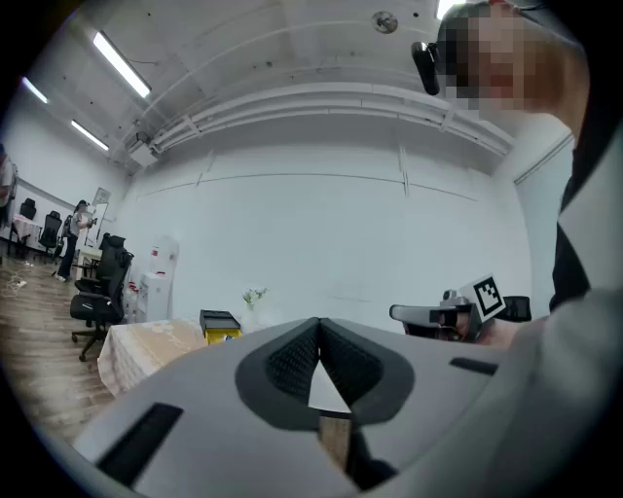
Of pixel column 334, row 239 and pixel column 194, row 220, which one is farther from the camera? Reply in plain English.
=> Pixel column 194, row 220, I'd say.
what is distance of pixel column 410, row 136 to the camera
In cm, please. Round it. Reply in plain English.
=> I'd say 133 centimetres.
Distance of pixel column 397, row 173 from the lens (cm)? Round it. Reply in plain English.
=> About 124 centimetres.
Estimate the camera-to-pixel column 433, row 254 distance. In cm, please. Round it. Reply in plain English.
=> 103 centimetres.
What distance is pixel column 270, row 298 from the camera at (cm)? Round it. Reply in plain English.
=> About 115 centimetres.
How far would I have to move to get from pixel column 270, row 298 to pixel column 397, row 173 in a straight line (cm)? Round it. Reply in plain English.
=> It comes to 165 centimetres.
